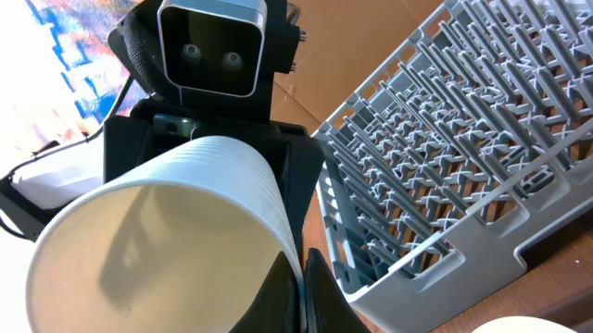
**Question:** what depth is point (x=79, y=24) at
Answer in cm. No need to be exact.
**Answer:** Point (x=79, y=24) sits about 84 cm away.

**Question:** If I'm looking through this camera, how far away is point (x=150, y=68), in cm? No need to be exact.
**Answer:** 15 cm.

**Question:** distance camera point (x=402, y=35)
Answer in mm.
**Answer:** I'd estimate 767 mm.

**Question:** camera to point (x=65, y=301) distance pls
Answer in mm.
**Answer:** It's about 86 mm away.

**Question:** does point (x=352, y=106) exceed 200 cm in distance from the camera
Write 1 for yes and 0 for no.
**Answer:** 0

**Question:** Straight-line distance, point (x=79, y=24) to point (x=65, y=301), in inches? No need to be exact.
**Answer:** I'd say 40 in.

